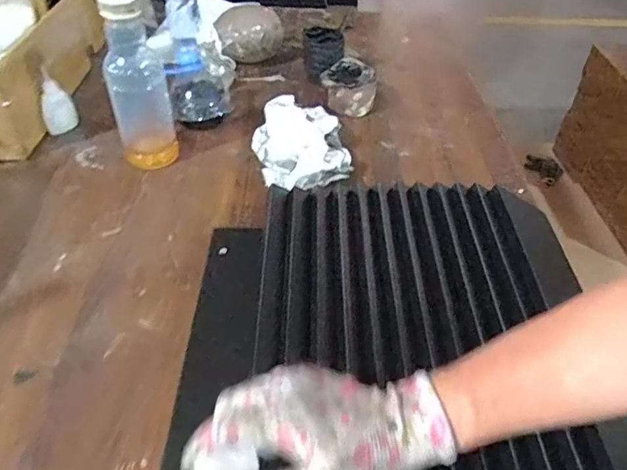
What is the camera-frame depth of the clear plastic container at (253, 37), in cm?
87.9
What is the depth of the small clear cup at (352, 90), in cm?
80.0
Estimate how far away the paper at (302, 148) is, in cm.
69.3
